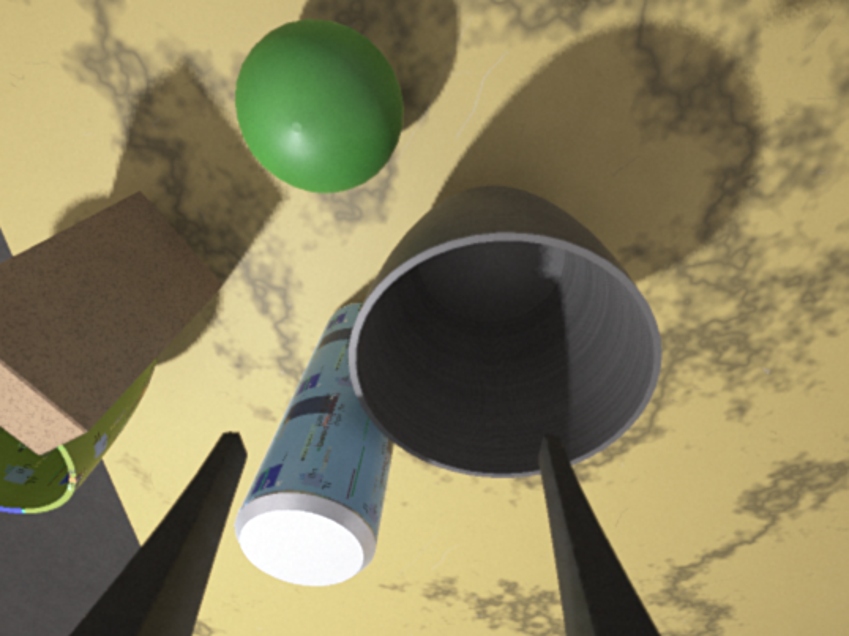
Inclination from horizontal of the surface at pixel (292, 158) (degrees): 23°
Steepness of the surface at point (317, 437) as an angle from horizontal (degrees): 90°
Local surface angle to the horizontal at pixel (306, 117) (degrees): 9°
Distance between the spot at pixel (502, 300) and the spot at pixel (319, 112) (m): 0.15 metres
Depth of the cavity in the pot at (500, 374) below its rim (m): 0.09 metres
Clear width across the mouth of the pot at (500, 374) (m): 0.11 metres
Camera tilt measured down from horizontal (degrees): 56°
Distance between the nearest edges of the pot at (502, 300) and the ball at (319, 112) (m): 0.03 metres
